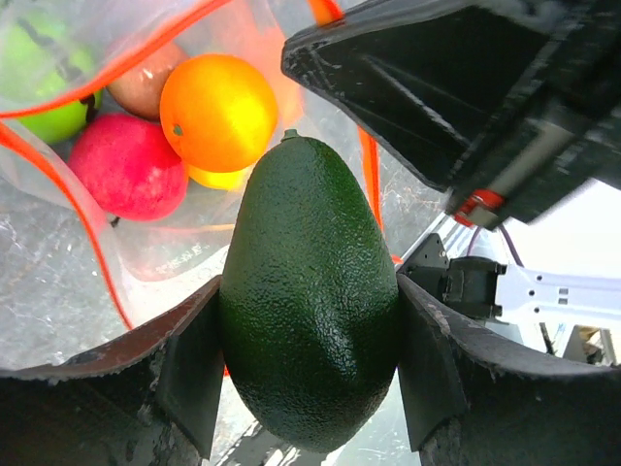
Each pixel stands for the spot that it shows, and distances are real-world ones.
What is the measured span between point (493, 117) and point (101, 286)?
30.6cm

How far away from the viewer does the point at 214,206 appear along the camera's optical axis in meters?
0.368

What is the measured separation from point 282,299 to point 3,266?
0.265 meters

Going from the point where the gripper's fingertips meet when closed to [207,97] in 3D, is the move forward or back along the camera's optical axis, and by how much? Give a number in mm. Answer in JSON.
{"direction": "forward", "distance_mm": 77}

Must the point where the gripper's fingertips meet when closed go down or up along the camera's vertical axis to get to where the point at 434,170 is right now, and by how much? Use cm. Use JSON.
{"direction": "up", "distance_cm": 4.2}

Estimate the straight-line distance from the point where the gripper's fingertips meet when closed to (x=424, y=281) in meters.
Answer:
0.402

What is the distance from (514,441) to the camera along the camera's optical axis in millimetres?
61

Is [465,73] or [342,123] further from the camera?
[342,123]

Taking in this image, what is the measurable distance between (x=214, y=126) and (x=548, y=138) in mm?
188

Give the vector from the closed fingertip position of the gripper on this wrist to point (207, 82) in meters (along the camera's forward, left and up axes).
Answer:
(0.077, 0.063, 0.109)

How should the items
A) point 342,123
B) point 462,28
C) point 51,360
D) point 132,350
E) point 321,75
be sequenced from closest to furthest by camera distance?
point 132,350
point 462,28
point 321,75
point 51,360
point 342,123

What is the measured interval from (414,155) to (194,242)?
264 mm

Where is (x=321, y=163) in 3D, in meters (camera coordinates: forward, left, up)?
(0.117, -0.002, 0.021)

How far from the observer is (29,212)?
273 mm

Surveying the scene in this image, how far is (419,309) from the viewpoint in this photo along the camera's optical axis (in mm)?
107

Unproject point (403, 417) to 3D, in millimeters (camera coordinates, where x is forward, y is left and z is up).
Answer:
(550, -127, -271)

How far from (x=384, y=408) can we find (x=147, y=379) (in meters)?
0.515

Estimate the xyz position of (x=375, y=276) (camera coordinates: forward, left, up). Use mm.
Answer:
(112, -17, -13)

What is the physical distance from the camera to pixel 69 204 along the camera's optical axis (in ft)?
0.951

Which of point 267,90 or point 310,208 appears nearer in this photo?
point 310,208

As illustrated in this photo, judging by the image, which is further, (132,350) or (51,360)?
(51,360)

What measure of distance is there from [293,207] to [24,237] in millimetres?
261

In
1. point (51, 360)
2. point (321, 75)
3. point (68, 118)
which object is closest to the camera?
point (321, 75)

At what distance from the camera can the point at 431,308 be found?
0.106 m

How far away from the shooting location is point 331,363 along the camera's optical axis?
102mm

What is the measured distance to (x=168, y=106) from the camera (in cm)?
23.0

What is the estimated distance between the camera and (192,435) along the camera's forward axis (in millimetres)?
97
